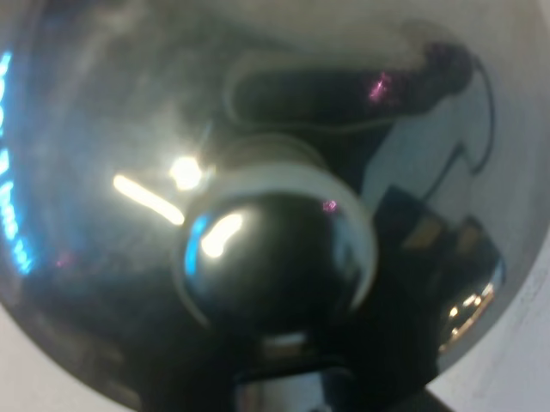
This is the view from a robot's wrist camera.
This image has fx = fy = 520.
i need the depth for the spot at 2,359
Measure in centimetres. The distance between the lens and the spot at 2,359 is 20.8cm.
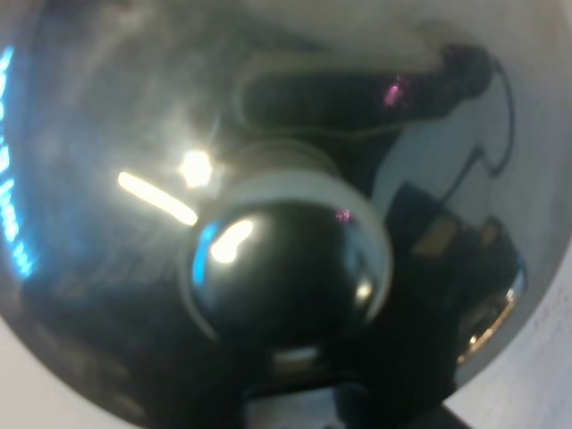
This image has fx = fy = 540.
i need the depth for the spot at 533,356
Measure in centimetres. The distance between the lens and the spot at 533,356 is 20.7cm.
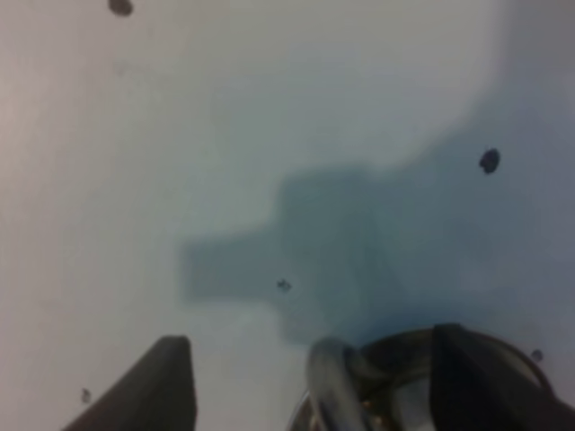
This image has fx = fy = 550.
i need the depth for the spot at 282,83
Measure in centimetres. The distance between the lens and the spot at 282,83 is 15.3cm.
